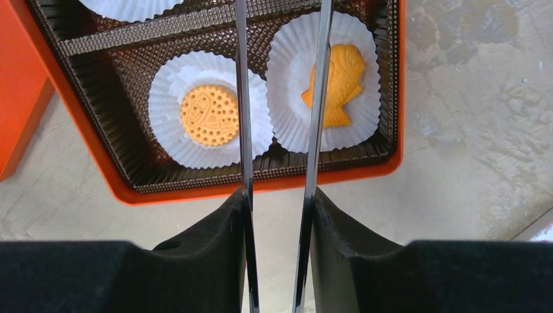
Measure the straight-line distance from the surface at [90, 139] to the surface at [80, 68]. Answer in centimetres. No need to be exact. 4 cm
Find which of the surface at [344, 253] and the surface at [90, 139] lies farther from the camera. the surface at [90, 139]
What's the range from the camera to the surface at [437, 44]? Answer in centimetres. No need to be exact. 19 cm
how far is the surface at [64, 258] from the surface at [344, 253] in real life
Answer in centimetres. No need to be exact. 5 cm
The surface at [64, 258] — depth? Answer in centimetres. No need to be exact. 3 cm
Do you think the surface at [80, 68] or the surface at [522, 77] is closer to the camera? the surface at [80, 68]
